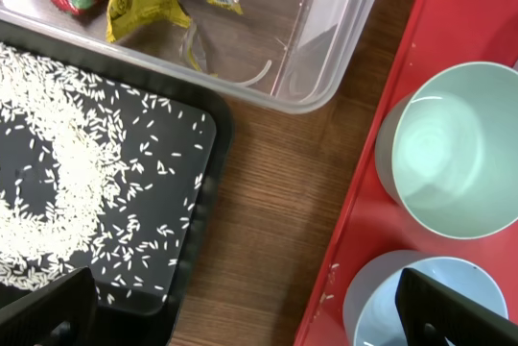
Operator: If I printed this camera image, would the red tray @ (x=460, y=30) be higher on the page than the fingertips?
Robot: yes
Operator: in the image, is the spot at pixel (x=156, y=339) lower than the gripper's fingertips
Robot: yes
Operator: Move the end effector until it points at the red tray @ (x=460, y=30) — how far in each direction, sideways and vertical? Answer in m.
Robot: 0.168 right / 0.067 up
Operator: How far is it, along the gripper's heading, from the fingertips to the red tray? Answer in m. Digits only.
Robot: 0.200
